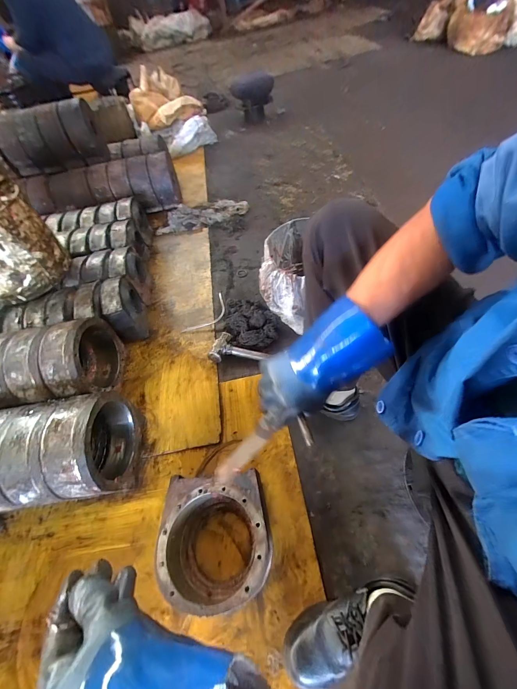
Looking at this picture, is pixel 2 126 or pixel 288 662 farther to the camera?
pixel 2 126

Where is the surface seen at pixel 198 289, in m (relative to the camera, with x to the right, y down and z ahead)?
(-0.236, -0.218, 1.125)

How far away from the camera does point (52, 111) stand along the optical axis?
1.07 metres

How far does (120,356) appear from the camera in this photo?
3.047 feet

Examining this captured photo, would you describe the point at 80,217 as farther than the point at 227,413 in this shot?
Yes

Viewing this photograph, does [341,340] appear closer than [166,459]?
Yes

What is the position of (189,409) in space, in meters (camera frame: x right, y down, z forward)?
(-0.202, 0.191, 0.834)

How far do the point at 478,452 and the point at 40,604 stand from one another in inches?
34.91

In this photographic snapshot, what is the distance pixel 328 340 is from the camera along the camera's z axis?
0.36 meters

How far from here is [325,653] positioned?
0.50 m

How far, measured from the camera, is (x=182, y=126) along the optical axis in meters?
1.89

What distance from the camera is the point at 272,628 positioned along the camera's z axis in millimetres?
559

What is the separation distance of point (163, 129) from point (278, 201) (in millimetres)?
1017

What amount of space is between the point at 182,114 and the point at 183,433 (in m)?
2.18

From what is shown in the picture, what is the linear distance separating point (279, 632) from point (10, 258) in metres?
1.09

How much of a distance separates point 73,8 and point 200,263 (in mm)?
1964

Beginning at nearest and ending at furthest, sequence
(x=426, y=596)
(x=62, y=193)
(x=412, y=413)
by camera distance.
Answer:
(x=426, y=596)
(x=412, y=413)
(x=62, y=193)

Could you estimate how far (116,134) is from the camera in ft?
5.73

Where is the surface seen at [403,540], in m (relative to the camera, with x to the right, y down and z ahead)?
(0.307, 0.416, 0.604)

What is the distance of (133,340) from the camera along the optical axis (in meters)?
0.98

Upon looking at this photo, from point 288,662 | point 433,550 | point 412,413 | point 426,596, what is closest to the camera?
point 426,596

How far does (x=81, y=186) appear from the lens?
1.33 m

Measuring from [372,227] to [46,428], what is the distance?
73.4 cm
